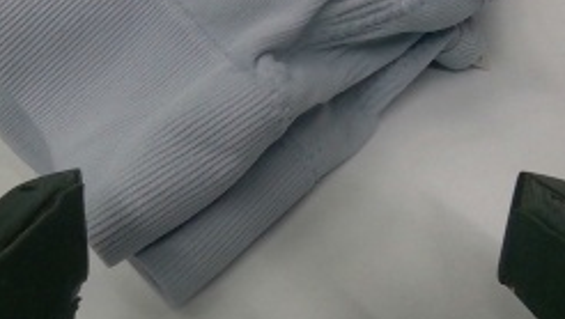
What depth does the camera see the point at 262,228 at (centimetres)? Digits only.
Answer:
14.1
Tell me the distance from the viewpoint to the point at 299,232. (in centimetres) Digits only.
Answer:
14.4
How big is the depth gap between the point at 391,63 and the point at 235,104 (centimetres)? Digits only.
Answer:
4.1
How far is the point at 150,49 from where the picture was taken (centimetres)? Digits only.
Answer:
14.0
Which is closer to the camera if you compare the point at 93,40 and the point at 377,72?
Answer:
point at 93,40
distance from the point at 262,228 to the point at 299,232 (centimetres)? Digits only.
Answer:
1.1
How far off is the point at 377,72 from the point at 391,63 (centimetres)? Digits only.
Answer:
0.6
